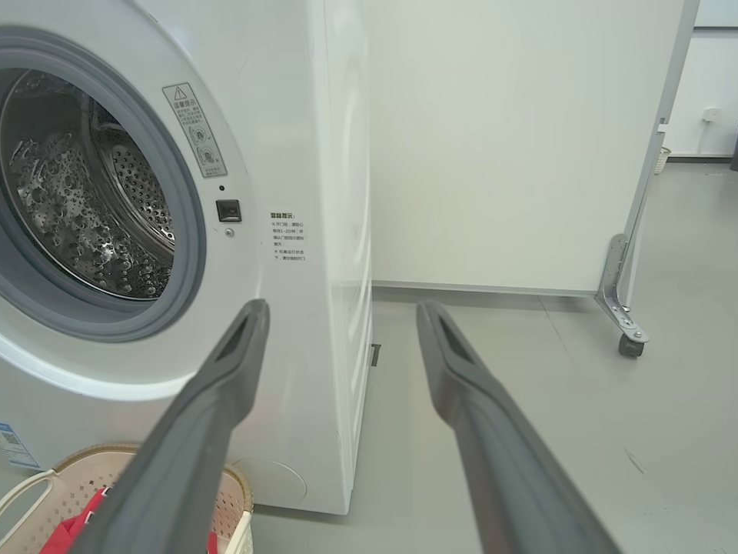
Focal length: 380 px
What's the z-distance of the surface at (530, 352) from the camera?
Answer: 0.89m.
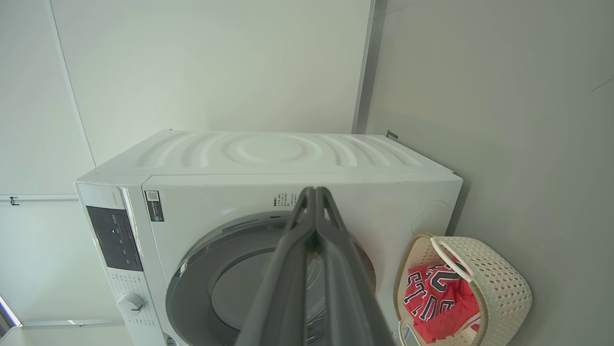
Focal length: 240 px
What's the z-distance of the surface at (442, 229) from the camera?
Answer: 0.52m.
